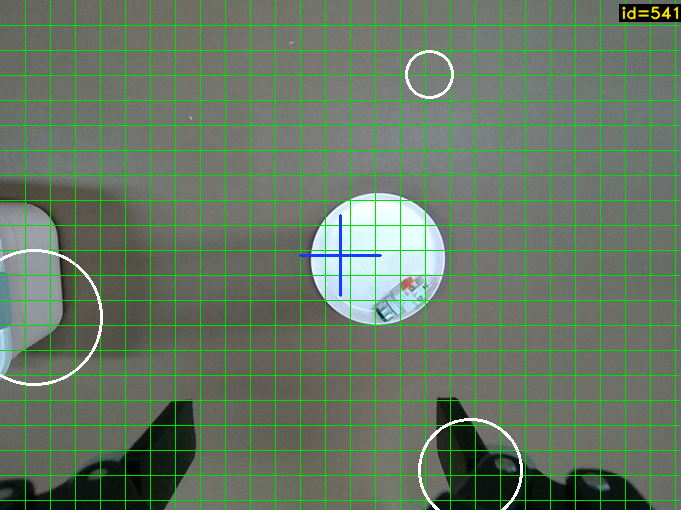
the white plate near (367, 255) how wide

Side to side, the width of the white plate near (367, 255) is about 185 millimeters.

